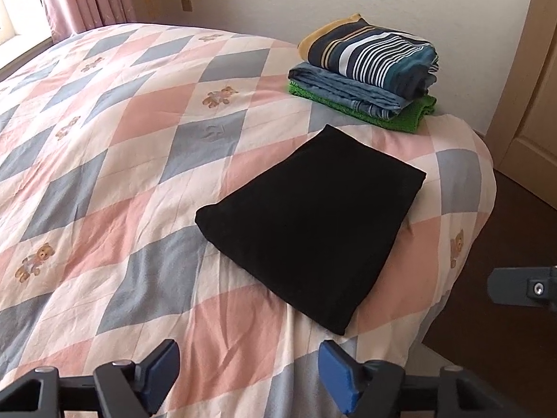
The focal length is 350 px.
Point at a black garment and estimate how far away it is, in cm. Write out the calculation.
Pixel: (312, 226)
Endpoints: (257, 177), (386, 257)
Size in the image = sqrt((386 - 257)**2 + (257 - 177)**2) = 152 px
True size ~ 20.8 cm
Distance = focal length * true size / size in the image = 350 * 20.8 / 152 = 47.9 cm
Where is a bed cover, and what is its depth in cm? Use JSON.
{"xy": [41, 237], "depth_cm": 53.0}
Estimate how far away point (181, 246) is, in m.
0.486
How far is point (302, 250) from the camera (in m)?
0.439
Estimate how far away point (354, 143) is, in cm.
51.8
